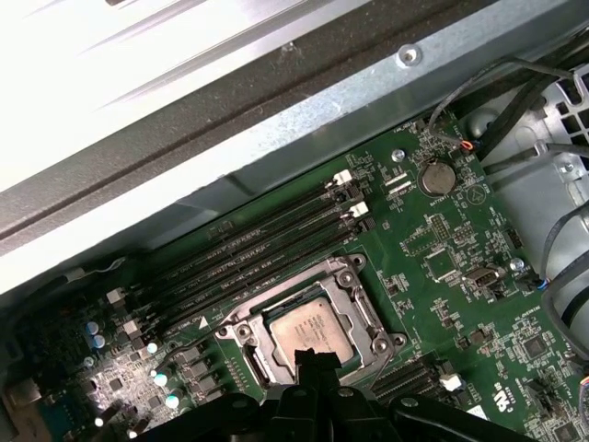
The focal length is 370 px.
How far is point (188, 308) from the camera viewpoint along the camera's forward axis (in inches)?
8.84

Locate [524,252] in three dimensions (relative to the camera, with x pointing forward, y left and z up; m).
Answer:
(0.228, -0.145, -0.017)

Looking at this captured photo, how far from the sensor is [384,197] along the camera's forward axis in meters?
0.225

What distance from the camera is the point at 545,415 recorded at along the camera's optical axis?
22.6cm

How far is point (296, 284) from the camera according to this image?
0.733ft

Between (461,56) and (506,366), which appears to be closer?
(461,56)

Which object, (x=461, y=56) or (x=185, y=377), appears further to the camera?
(x=185, y=377)

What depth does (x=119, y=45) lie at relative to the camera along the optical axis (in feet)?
0.815

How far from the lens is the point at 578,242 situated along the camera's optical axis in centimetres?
23.8

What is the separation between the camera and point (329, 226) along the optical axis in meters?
0.222

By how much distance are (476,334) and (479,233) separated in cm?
6.3

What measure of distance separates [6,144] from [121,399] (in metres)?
0.193

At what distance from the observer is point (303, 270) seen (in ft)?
0.733

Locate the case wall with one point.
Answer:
(304,143)

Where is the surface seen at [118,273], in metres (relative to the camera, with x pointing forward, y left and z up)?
(0.224, 0.109, -0.030)

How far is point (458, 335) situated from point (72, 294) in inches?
9.53

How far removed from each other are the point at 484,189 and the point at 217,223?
167 millimetres

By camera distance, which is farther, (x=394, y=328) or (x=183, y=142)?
(x=394, y=328)
